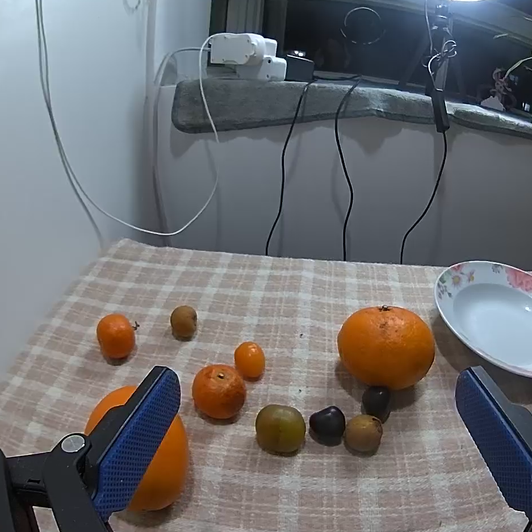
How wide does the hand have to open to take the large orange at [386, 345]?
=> That'd be about 6.9 cm.
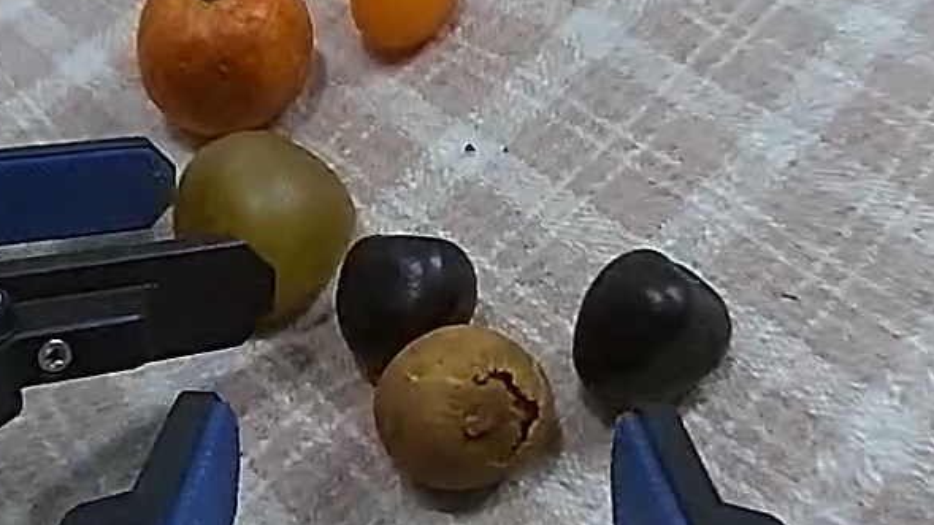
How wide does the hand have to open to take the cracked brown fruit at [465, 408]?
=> That'd be about 2.6 cm.
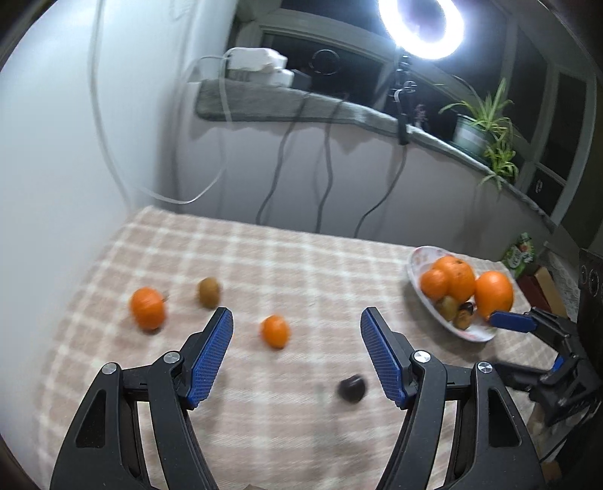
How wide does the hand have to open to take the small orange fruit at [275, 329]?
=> That'd be about 2.5 cm.
